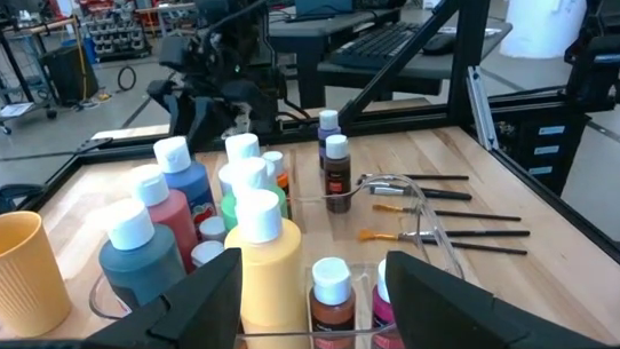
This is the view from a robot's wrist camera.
(1) would sliding the white cap near (x=330, y=271) to the right take it further from the gripper? Answer yes or no.
Solution: Yes.
(2) If the blue bottle near (x=184, y=172) were picked up and set down at the small brown bottle near (x=338, y=163), which way would it have moved across the image: left or right?
Solution: Right.
(3) If the gripper wants to line up with the yellow bottle near (x=267, y=235), which way should it move laterally?
Solution: Left.
(4) I need the image direction: is the blue bottle near (x=184, y=172) up or down from the white cap near (x=330, y=271) in this shot?
Solution: Up.
(5) Measured from the camera, is the yellow bottle near (x=267, y=235) closer or farther than the small brown bottle near (x=338, y=163)?
Solution: Closer.
